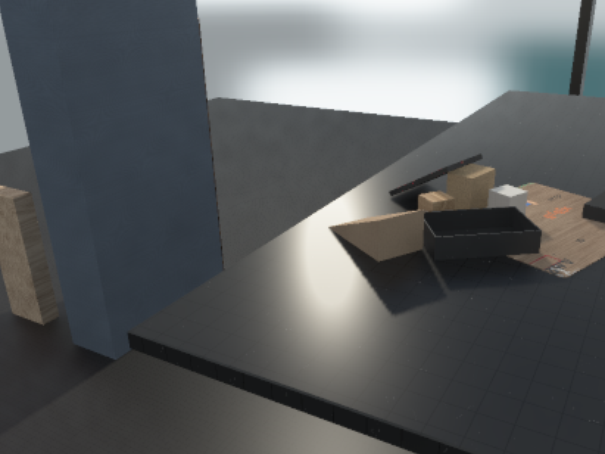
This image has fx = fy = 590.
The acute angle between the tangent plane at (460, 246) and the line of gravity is 0°.
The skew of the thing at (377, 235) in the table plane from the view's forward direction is 26°.
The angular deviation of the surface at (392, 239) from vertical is 0°.
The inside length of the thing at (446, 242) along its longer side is 16.7 centimeters.
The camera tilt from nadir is 67°.
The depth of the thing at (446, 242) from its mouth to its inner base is 3.7 centimeters.
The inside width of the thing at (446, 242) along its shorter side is 10.2 centimeters.
